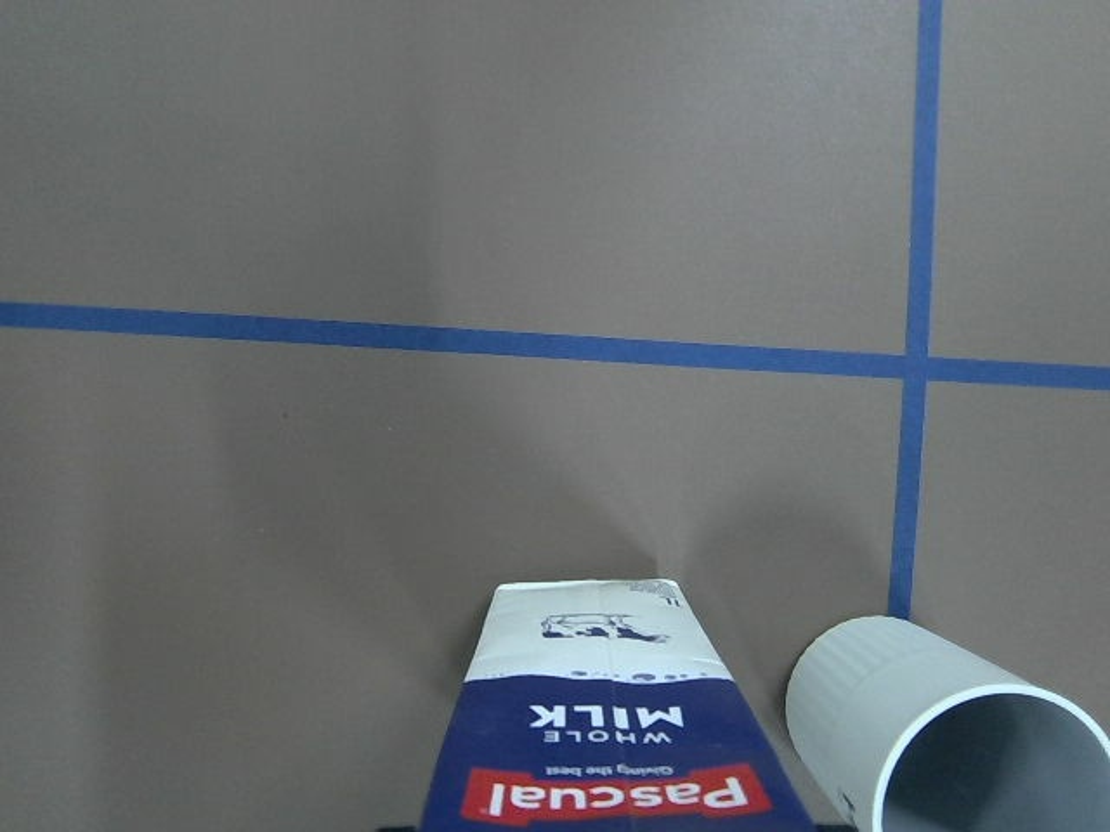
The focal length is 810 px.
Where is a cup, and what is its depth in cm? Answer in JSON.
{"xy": [861, 701], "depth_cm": 28.2}
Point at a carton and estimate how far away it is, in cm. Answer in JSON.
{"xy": [602, 718], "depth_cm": 20.7}
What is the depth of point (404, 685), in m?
0.34
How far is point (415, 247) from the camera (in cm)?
32.9
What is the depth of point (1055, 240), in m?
0.34
